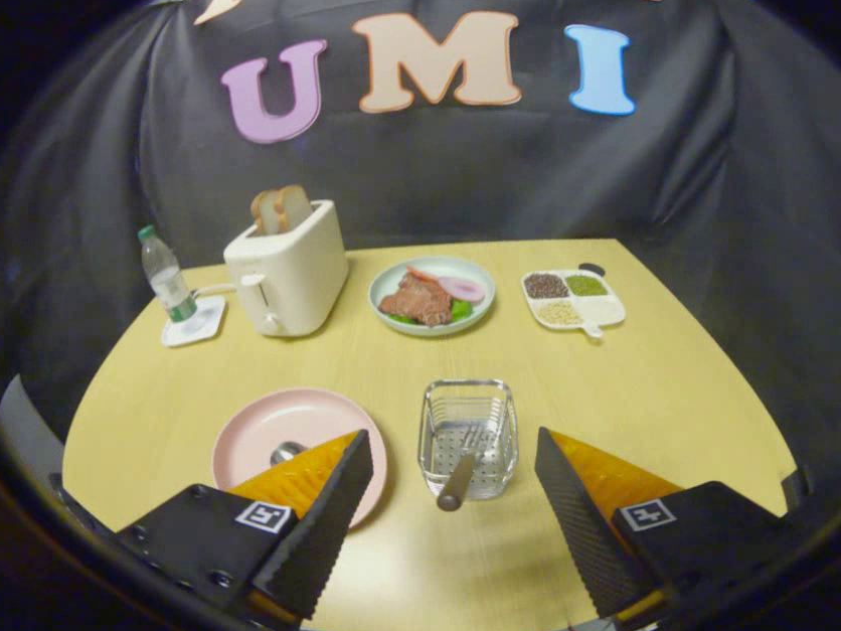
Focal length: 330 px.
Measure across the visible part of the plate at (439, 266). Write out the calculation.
True size ≈ 20.5 cm
Edge pixels: (368, 296), (494, 296)
Size in pixels = 494 − 368 = 126 px
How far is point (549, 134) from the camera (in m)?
0.632
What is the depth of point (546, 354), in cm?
43.5
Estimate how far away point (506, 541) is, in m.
0.224
